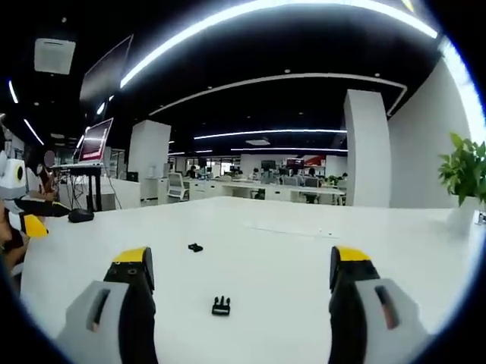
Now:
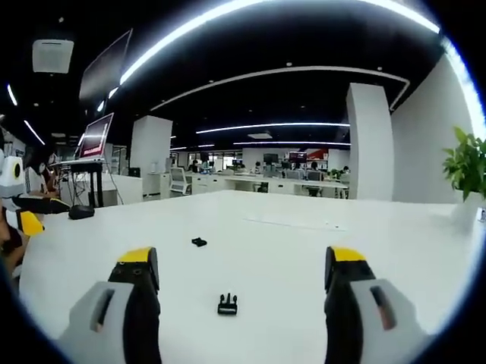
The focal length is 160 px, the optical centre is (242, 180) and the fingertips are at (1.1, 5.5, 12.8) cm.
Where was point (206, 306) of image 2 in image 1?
[201, 309]
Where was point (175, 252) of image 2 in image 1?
[172, 257]
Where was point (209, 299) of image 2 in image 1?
[204, 302]
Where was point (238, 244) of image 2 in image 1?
[234, 250]
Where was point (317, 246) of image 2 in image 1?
[311, 253]
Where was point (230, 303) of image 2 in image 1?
[223, 305]
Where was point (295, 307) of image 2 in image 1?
[286, 310]
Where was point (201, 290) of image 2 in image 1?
[196, 295]
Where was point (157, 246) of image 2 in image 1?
[152, 247]
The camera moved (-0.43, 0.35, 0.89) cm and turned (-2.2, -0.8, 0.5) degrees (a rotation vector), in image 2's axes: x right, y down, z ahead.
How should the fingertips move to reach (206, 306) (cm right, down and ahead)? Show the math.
Match in image 1: (201, 309)
Lens distortion: too large to triangulate
Depth ≈ 13.5 cm
Right of the camera ≈ -4.0 cm
Down from the camera ≈ 14.3 cm
From the fingertips = (right, down, depth) - fingertips = (-4.0, 14.3, 13.5) - (1.1, 5.5, 12.8) = (-5.1, 8.8, 0.7) cm
Is that point where the fingertips would close? no
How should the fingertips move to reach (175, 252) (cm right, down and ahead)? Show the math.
Match in image 1: (172, 257)
Lens distortion: too large to triangulate
Depth ≈ 25.1 cm
Right of the camera ≈ -12.1 cm
Down from the camera ≈ 13.0 cm
From the fingertips = (right, down, depth) - fingertips = (-12.1, 13.0, 25.1) - (1.1, 5.5, 12.8) = (-13.2, 7.5, 12.3) cm
Is that point where the fingertips would close? no
